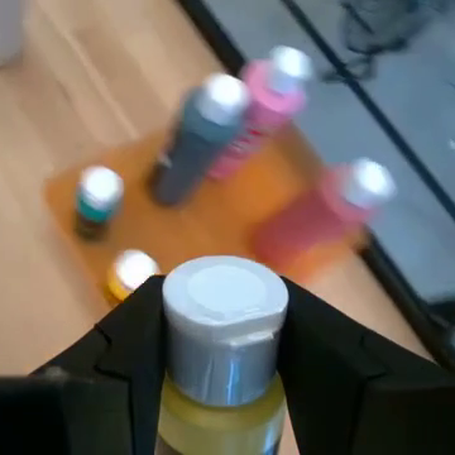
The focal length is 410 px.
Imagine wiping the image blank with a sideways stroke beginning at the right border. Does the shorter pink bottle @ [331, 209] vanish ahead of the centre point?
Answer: yes
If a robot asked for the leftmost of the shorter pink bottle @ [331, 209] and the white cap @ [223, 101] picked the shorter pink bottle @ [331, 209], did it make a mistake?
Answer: yes
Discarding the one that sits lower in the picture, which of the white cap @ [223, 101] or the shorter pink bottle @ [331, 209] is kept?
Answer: the white cap
